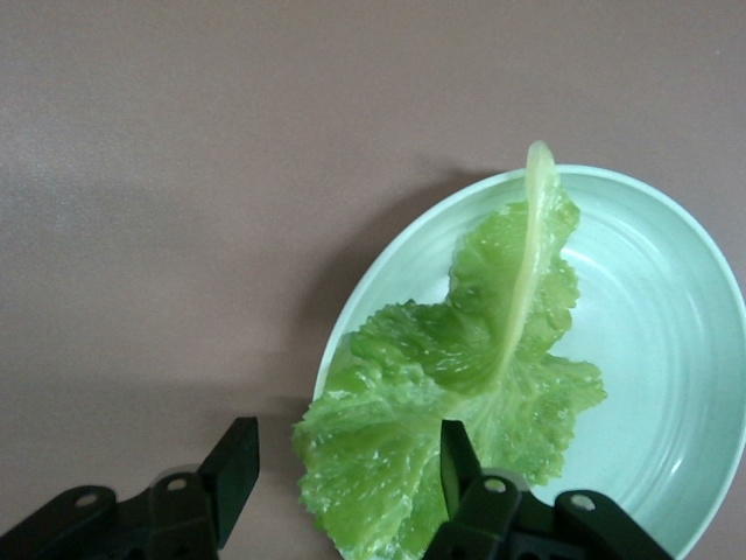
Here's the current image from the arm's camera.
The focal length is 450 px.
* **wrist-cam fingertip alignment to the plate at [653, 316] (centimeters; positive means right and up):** 13.8, 4.4
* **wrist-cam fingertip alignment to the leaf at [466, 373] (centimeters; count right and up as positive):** 4.5, 2.7
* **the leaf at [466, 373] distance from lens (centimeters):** 17.4
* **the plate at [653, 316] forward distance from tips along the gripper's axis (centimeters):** 4.7
